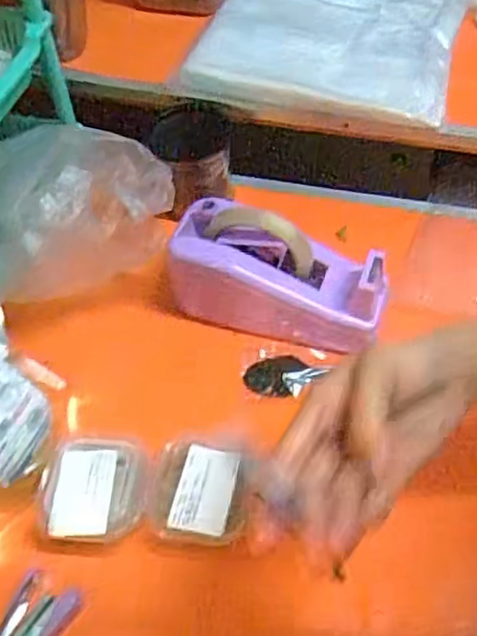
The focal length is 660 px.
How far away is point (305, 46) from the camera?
0.650 meters

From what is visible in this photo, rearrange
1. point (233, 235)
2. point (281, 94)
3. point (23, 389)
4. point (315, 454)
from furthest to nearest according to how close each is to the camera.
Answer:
point (281, 94) → point (233, 235) → point (23, 389) → point (315, 454)

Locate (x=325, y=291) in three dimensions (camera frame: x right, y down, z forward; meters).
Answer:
(0.075, -0.023, 0.563)

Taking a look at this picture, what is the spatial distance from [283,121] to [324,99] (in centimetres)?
4.7

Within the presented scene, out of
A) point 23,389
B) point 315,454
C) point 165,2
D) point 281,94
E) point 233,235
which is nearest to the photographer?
point 315,454

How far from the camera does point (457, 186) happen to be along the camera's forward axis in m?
0.661

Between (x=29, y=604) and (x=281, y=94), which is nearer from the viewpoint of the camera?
(x=29, y=604)

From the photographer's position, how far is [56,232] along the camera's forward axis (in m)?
0.527

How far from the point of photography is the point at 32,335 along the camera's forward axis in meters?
0.612

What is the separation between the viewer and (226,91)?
0.639m

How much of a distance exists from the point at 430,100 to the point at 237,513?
1.348 ft

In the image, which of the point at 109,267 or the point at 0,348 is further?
the point at 109,267

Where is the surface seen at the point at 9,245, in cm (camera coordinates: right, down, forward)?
(-17.6, -5.7, 52.0)

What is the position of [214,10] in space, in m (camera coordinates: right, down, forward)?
(-0.029, -0.351, 0.715)

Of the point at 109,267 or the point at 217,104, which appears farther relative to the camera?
the point at 217,104

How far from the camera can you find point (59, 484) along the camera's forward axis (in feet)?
1.663

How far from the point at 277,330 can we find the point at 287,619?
0.228 m

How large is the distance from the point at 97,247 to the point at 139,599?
0.264m

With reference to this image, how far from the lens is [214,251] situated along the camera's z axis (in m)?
0.565

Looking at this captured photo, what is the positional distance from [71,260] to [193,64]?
0.798 ft

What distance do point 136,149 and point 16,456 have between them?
286 millimetres

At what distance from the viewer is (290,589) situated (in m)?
0.488

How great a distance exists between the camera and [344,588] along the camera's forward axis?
489mm
